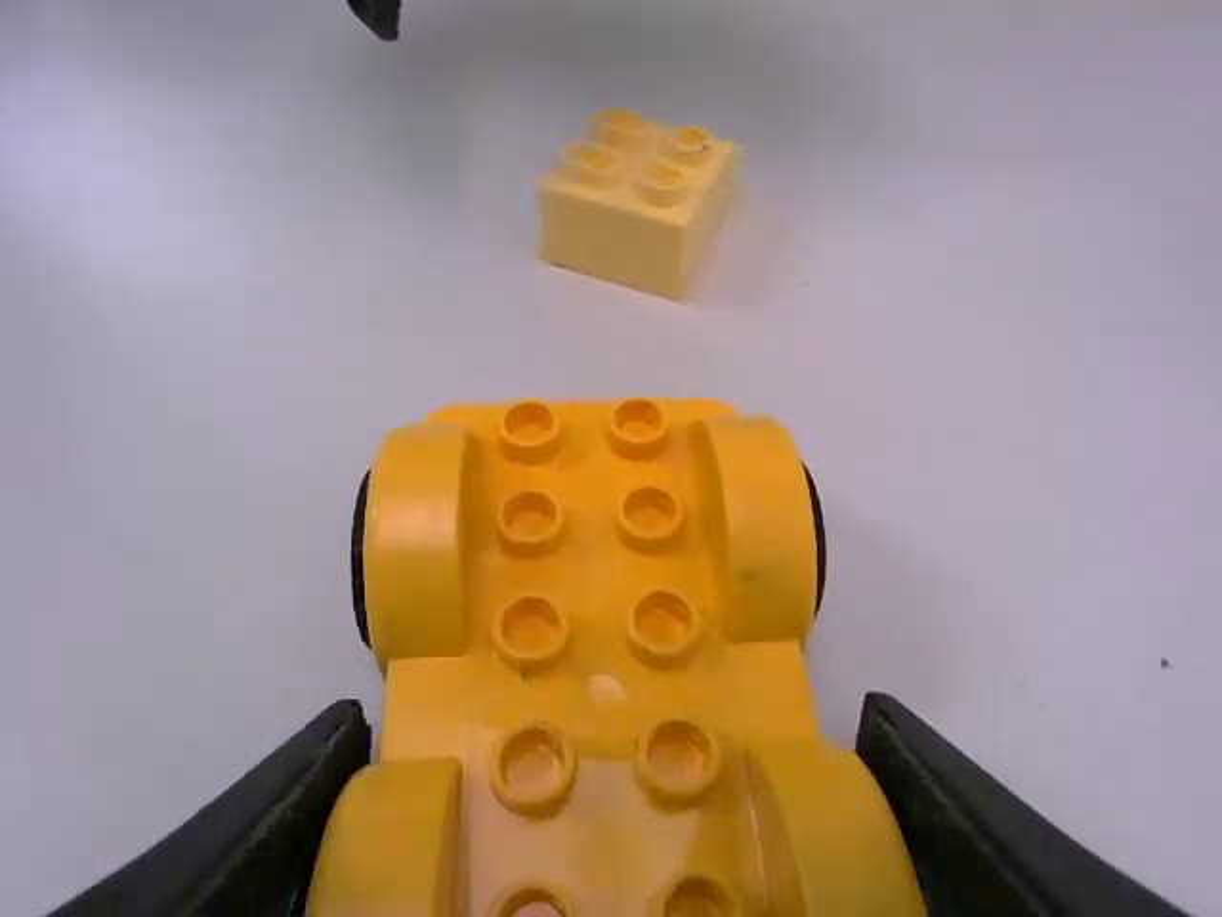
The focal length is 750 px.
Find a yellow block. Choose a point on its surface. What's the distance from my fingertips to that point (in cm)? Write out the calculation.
Where the fingertips would meet: pixel (618, 742), depth ~ 9.5 cm
Yellow block: pixel (634, 199), depth ~ 15.4 cm
Forward = object depth - fingertip depth = 15.4 - 9.5 = 5.9 cm
Right of the fingertips ~ 0.4 cm
Down from the fingertips ~ -9.0 cm
Distance = sqrt(forward**2 + right**2 + down**2) = sqrt(5.9**2 + 0.4**2 + (-9.0)**2) = 10.8 cm
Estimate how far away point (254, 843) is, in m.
0.064
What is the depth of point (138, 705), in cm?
10.9
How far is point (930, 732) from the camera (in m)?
0.080
